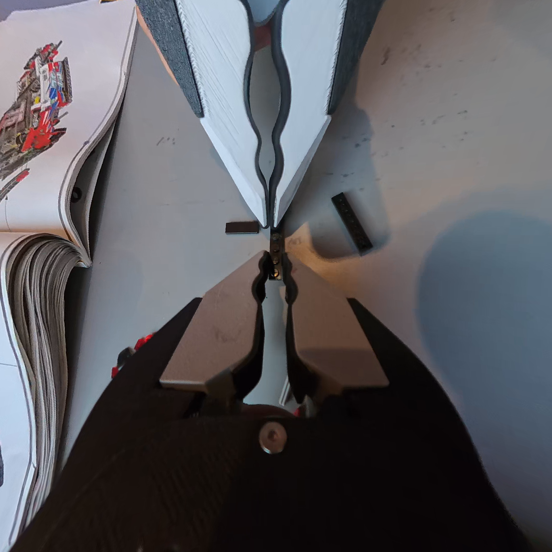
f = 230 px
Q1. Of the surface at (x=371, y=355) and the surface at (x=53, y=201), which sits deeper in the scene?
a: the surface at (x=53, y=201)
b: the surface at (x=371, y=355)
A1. a

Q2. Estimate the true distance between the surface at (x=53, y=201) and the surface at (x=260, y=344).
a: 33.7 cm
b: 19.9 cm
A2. b

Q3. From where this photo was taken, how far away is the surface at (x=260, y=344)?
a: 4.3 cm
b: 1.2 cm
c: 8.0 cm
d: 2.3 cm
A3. c

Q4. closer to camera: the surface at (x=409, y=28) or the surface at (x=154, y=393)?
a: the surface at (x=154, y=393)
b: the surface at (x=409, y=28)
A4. a

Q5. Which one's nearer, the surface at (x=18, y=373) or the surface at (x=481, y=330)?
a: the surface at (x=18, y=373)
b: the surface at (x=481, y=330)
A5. b

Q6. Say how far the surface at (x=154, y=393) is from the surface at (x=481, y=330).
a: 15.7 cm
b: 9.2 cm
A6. a

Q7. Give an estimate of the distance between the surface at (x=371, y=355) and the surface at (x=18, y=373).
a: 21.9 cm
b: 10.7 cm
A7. a

